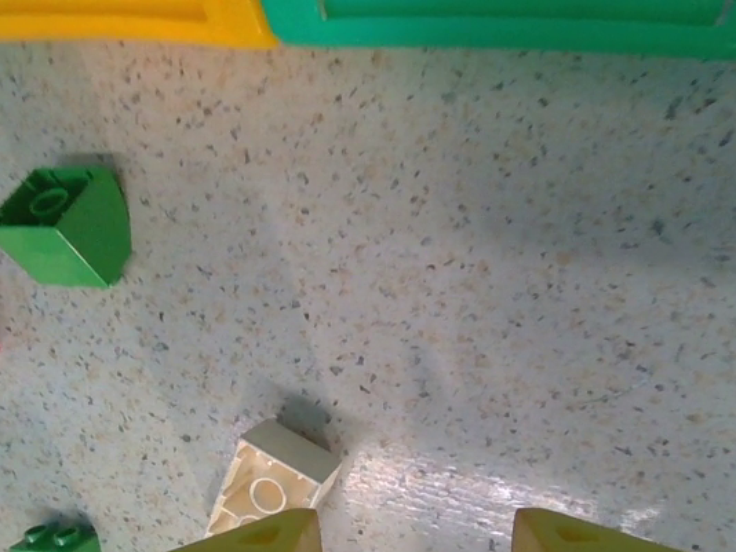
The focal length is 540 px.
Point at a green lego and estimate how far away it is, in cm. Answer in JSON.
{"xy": [61, 226], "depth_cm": 17.0}
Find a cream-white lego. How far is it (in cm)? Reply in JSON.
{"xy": [277, 471], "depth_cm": 17.5}
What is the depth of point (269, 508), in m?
0.18
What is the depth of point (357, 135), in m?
0.17
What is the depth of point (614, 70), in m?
0.15
